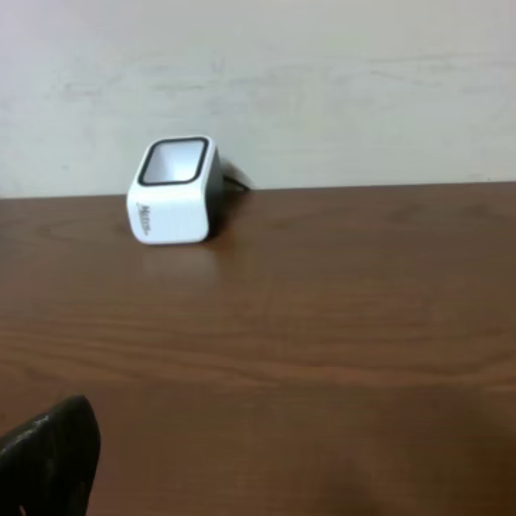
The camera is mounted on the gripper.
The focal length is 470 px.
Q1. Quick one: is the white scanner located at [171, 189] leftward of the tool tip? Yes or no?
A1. yes

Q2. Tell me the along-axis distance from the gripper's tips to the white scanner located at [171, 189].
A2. Approximately 16.1 inches.

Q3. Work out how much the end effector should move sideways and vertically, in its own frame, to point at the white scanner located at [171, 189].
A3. 6.4 inches left, then 2.8 inches down.

